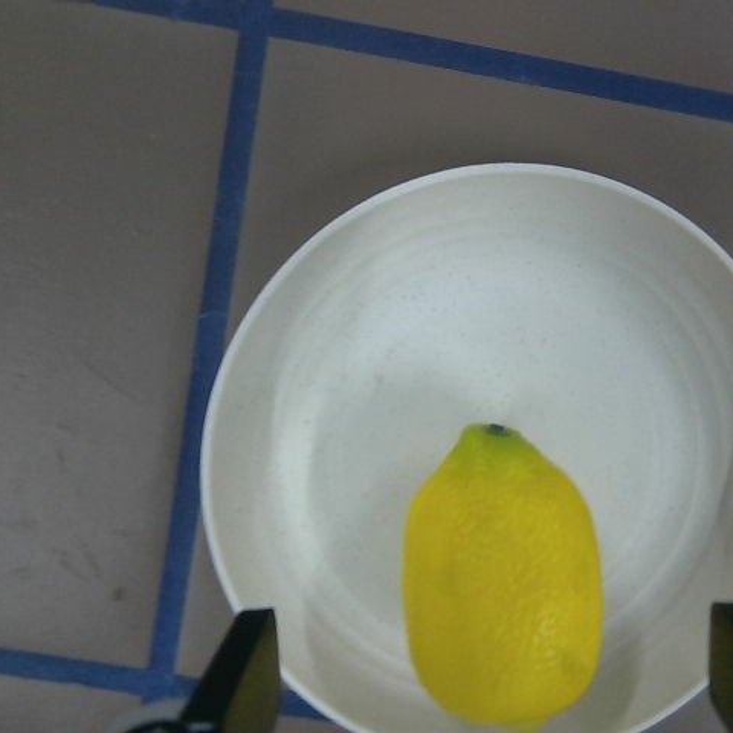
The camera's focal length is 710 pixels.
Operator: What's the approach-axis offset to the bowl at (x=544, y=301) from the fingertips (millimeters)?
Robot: Approximately 98 millimeters
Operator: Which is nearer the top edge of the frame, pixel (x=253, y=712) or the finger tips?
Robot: The finger tips
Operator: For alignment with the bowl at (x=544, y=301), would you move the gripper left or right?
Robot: Right
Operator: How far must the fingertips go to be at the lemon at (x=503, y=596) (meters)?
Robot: Approximately 0.033 meters
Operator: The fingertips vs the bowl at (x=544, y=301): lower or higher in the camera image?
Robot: Lower
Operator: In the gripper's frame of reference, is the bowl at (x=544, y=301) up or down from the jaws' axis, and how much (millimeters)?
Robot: Up: 70 millimeters
